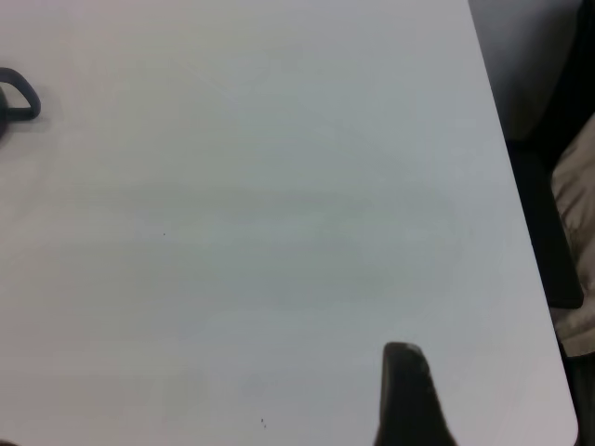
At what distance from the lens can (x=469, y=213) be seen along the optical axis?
555 millimetres

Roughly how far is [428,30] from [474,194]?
0.23 m

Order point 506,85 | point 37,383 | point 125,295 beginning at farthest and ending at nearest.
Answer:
point 506,85
point 125,295
point 37,383

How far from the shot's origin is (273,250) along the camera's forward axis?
521mm

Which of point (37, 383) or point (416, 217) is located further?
point (416, 217)

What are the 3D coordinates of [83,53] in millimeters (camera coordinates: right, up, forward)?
(-230, 192, 627)

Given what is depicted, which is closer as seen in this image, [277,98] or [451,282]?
[451,282]

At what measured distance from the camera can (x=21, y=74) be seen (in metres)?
0.61

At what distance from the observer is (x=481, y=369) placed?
1.571 feet

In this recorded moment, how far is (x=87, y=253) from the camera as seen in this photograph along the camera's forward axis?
508 mm

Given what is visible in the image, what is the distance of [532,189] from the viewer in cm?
102.3

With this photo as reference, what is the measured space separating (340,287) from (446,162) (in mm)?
185

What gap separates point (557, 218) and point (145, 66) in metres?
0.74

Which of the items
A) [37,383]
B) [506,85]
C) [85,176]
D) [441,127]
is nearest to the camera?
[37,383]

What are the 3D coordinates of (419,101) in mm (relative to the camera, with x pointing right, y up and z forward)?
(140, 139, 623)

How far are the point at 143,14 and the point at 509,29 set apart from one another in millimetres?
723

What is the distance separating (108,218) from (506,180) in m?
0.39

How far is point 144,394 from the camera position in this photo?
451mm

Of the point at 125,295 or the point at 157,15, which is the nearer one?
the point at 125,295

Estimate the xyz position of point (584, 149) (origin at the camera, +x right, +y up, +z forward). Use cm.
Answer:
(50.1, 13.5, 98.1)

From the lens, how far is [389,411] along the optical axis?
0.10 m

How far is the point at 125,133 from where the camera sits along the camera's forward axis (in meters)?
0.58

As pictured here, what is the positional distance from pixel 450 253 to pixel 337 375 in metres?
0.16
